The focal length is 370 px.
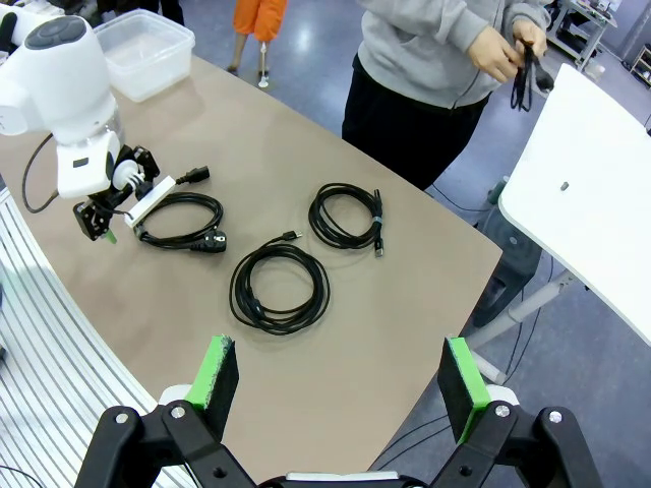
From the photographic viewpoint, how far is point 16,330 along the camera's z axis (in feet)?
1.56

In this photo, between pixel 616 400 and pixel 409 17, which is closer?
pixel 409 17

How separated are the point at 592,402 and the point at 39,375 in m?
2.12

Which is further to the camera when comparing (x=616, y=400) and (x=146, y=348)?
(x=616, y=400)

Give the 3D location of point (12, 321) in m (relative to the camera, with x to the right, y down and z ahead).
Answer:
(-0.561, 0.125, 0.478)

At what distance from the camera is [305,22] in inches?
106.21

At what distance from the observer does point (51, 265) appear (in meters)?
0.53

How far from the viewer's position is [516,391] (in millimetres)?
1416

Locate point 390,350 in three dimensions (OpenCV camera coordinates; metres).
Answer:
(0.098, 0.151, 0.547)

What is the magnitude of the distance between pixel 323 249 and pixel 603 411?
1810 millimetres

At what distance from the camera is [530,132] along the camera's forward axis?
234.6cm

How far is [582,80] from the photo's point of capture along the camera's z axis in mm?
1193

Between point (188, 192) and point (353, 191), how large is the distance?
0.998 feet

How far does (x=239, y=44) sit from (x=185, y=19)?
48.47 inches

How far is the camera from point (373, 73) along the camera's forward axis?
2.646ft

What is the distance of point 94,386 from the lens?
0.46 m

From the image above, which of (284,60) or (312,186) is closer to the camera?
(312,186)
